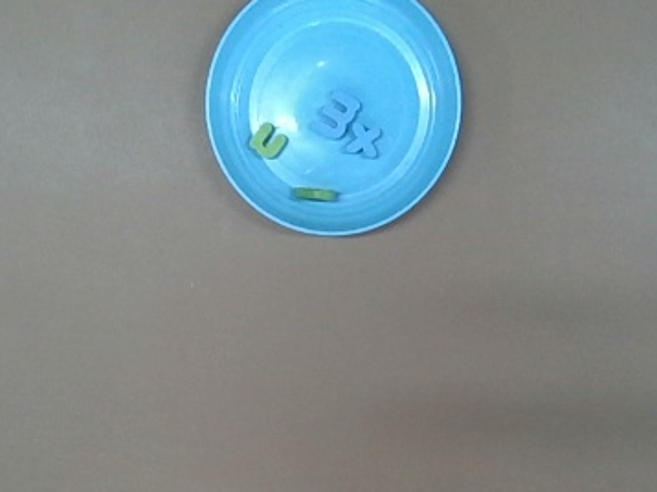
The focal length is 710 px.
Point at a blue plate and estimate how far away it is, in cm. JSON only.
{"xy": [371, 43], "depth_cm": 55.9}
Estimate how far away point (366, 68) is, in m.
0.564
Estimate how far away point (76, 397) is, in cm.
63.3
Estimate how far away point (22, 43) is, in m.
0.574
